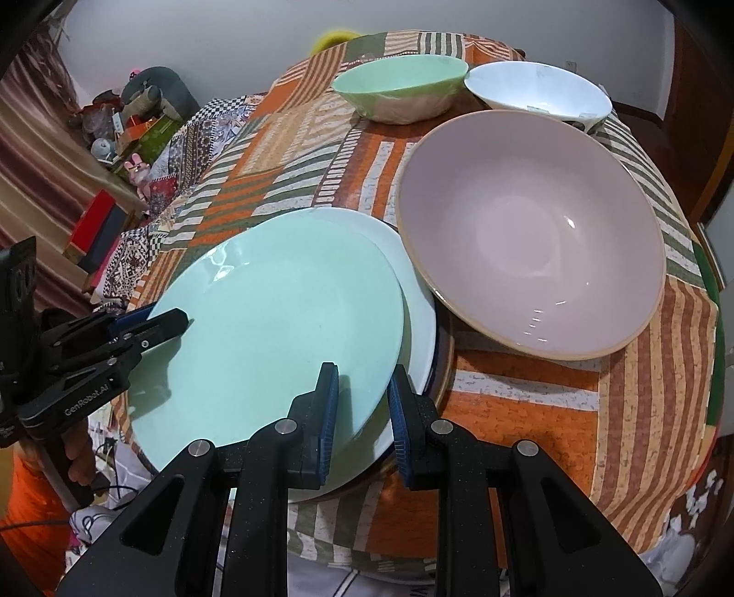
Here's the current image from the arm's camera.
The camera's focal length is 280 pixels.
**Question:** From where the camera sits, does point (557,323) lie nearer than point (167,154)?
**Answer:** yes

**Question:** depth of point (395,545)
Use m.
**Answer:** 0.108m

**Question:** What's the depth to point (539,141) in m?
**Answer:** 0.136m

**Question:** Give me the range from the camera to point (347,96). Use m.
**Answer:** 0.216m

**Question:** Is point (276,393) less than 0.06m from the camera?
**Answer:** no

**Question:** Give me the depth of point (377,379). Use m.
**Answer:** 0.117m

